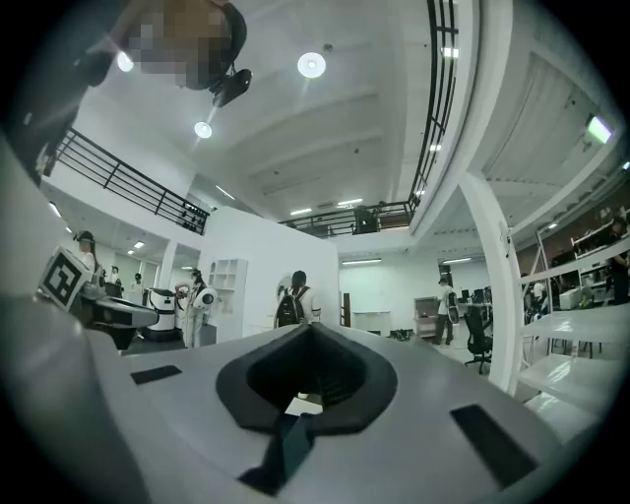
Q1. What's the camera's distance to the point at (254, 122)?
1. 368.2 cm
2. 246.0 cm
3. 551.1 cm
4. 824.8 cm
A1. 1

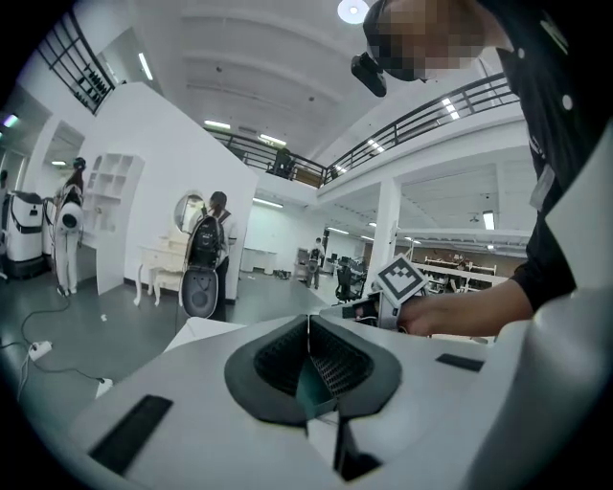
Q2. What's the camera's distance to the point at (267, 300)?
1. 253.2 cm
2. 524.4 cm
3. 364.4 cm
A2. 1

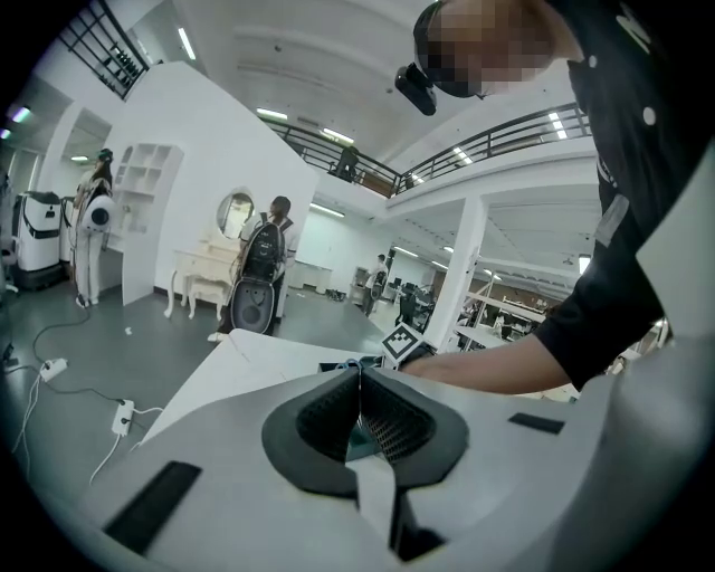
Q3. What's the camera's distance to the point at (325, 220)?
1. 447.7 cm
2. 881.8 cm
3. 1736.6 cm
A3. 1

